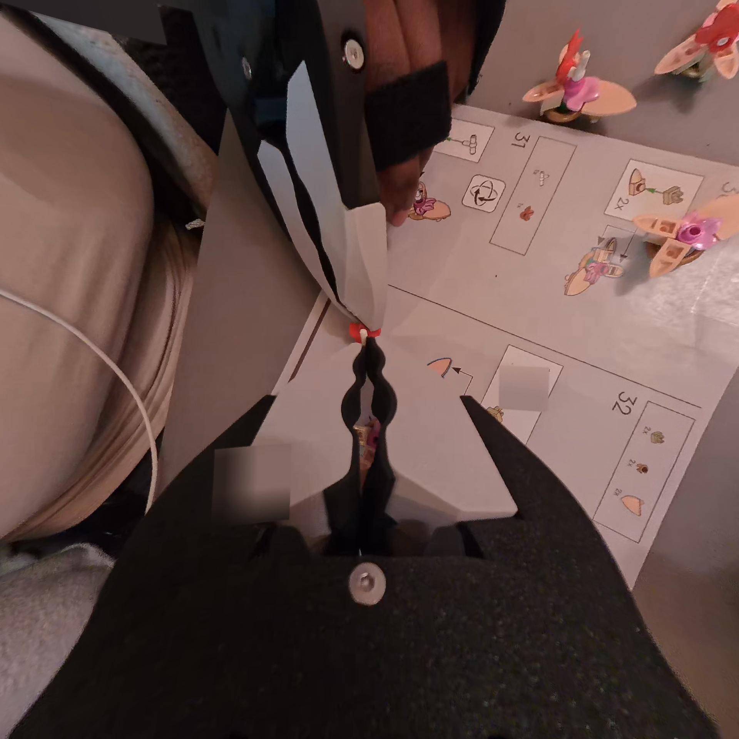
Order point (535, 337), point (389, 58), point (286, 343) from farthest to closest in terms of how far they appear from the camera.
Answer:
point (286, 343) → point (535, 337) → point (389, 58)

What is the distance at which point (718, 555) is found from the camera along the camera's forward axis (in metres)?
0.12

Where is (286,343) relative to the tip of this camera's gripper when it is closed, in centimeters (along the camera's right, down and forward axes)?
(-4.4, -0.4, 2.6)

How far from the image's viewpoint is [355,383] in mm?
101

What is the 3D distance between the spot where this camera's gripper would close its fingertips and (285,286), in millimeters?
64

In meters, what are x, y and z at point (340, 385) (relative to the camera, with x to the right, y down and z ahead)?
(-0.009, 0.005, 0.099)

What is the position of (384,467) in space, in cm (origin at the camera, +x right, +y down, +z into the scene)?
(0.4, 2.3, 7.3)

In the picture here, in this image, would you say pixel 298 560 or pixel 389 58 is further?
pixel 389 58

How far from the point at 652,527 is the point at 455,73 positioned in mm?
203

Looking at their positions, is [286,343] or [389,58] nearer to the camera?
[389,58]

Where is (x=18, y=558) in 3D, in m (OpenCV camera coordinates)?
(-0.227, 0.122, 0.201)

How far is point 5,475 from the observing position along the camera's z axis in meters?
0.13

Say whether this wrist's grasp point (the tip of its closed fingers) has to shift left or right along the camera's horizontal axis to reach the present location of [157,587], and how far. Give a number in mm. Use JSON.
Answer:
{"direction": "left", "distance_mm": 34}

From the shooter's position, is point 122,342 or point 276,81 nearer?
point 276,81

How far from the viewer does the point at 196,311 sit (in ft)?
0.60

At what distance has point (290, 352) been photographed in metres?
0.17

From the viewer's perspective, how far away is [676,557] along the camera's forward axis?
0.405 ft

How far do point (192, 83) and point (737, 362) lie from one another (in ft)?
1.04

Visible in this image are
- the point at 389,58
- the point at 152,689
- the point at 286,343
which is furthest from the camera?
the point at 286,343

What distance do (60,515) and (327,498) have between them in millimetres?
228

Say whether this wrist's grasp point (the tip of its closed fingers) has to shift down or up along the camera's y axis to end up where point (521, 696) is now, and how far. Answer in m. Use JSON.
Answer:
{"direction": "down", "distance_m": 0.052}

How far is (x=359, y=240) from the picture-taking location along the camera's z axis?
112mm

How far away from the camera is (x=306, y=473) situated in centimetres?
7.1

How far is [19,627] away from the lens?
163mm

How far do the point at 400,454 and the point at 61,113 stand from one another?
0.21m

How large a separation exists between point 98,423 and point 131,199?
4.92 inches

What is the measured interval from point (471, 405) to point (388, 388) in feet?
0.08
